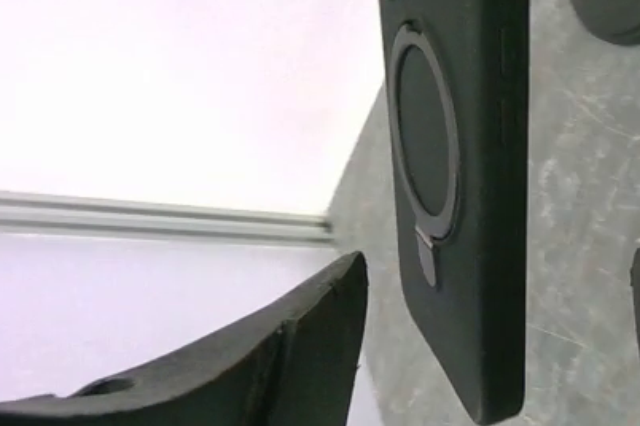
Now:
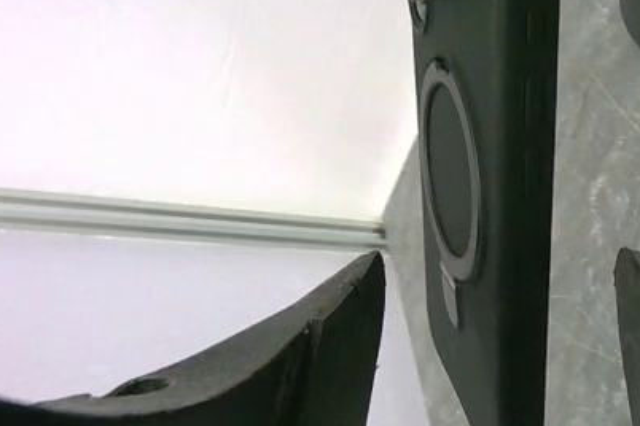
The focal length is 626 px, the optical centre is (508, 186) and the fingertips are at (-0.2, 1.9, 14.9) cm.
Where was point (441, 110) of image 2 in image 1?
[413, 72]
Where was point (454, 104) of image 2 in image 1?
[428, 62]
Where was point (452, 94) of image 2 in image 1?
[426, 53]
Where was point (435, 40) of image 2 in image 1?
[404, 3]
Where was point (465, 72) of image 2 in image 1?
[438, 30]
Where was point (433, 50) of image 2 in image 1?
[403, 13]
